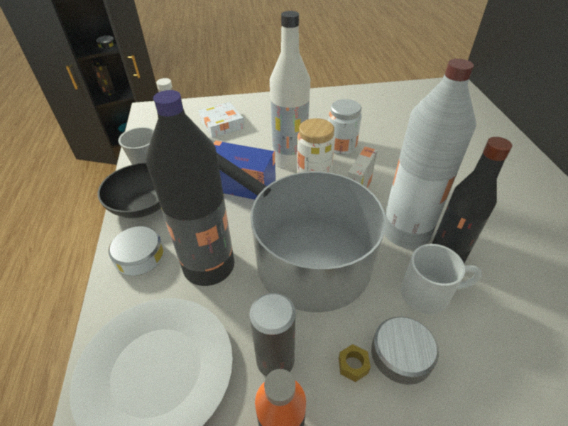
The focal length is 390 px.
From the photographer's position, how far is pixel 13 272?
1.70m

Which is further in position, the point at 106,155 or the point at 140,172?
the point at 106,155

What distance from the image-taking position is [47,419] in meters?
1.28

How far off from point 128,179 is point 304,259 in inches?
15.62

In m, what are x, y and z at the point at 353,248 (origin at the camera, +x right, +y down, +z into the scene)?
(0.121, 0.062, 0.670)

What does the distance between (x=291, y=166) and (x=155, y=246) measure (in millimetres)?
330

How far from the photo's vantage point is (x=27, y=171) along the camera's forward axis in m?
2.19

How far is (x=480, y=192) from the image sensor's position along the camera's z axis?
0.54 meters

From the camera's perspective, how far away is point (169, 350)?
54.5 centimetres

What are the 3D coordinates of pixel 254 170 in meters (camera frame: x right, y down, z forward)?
(-0.054, -0.079, 0.710)

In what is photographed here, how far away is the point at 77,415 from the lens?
18.73 inches

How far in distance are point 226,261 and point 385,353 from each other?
27.0 cm

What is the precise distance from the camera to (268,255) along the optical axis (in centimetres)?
53.2

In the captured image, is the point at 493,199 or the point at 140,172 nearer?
the point at 493,199

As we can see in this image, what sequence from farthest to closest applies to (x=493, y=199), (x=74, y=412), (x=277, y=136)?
(x=277, y=136)
(x=493, y=199)
(x=74, y=412)

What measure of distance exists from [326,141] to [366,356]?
13.87 inches

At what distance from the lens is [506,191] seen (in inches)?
30.47
